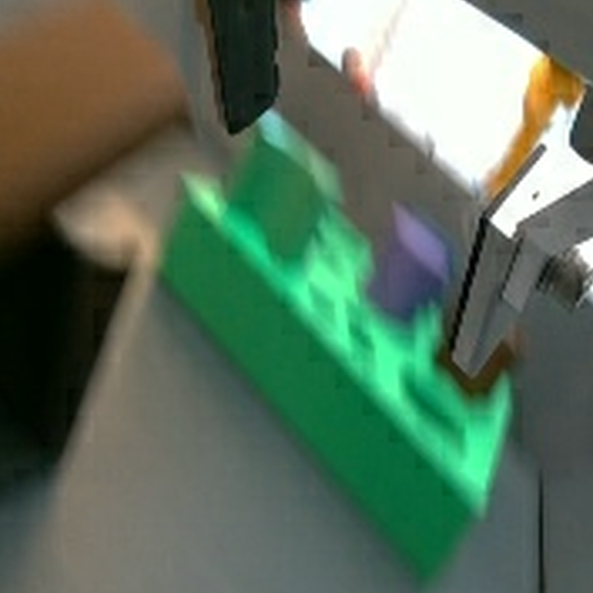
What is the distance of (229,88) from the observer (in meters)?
0.154

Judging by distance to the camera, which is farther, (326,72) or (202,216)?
(326,72)

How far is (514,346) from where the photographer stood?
359 mm

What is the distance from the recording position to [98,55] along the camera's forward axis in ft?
0.669

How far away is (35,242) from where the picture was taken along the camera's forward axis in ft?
0.626

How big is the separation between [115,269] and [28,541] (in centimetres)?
7.3

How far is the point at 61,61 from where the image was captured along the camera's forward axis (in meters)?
0.198

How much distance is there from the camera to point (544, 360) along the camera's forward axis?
1.688 ft

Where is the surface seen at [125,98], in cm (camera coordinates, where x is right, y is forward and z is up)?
(-6.2, 19.5, 5.4)

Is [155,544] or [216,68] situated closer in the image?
[216,68]

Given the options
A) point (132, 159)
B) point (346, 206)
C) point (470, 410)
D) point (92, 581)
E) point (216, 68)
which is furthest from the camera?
point (346, 206)

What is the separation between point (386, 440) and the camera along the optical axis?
28.6 centimetres

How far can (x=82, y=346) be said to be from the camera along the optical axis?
7.34 inches

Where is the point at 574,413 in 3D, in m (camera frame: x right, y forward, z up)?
(0.276, 0.501, -0.087)

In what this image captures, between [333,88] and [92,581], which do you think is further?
[333,88]

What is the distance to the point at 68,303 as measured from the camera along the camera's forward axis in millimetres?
187

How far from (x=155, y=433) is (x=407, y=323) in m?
0.208

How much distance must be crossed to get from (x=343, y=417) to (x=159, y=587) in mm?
134

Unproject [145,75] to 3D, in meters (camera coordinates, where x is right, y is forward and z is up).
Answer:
(-0.057, 0.203, 0.063)

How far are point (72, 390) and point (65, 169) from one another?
0.192 feet

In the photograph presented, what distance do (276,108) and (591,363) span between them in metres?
0.402

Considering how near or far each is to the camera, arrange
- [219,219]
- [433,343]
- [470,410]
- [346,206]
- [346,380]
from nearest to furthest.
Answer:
[346,380] < [219,219] < [470,410] < [433,343] < [346,206]

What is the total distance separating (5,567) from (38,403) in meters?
0.047
